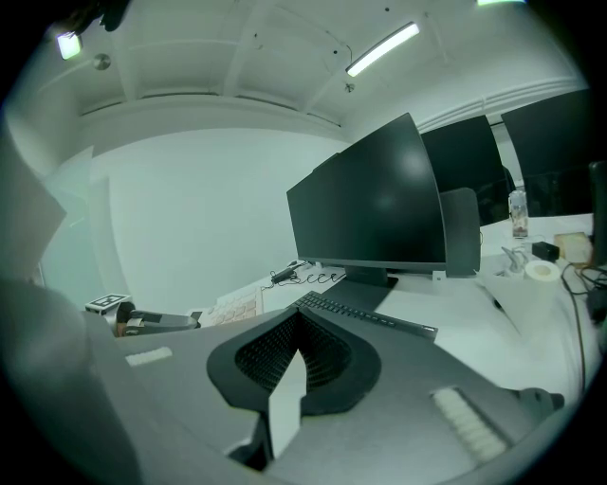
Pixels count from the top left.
Prompt: distance camera the surface at (214,121)
Use feet. Round it. Say it as you would aloud.
Response: Four feet

Prompt: Does the surface at (408,221) appear deeper in the image than the surface at (226,278)? Write 1 for yes and 0 for no.
Response: 0

Prompt: How far is the surface at (233,262) from me, looking through this camera? Use feet. Round it. Say it as you would aloud.
Response: Four feet

Prompt: Let me know the depth of the surface at (272,132). Use feet. Round it. Say it as you would aloud.
Response: Five feet

